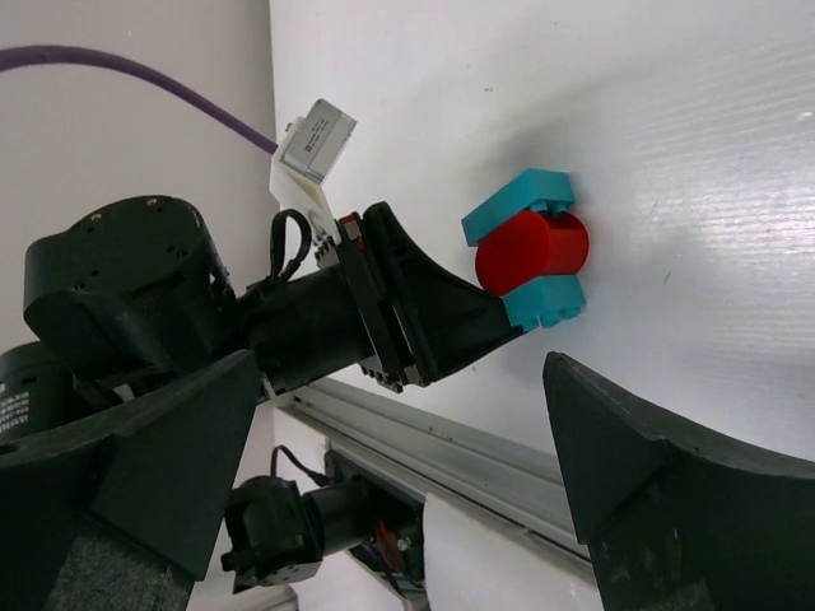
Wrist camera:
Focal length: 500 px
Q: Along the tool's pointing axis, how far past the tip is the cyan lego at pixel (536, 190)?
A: 13.8cm more.
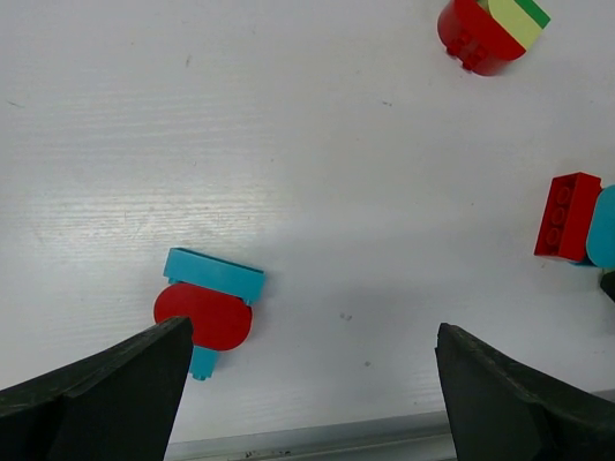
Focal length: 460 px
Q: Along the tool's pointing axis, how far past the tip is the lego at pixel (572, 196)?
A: 17.5cm more.
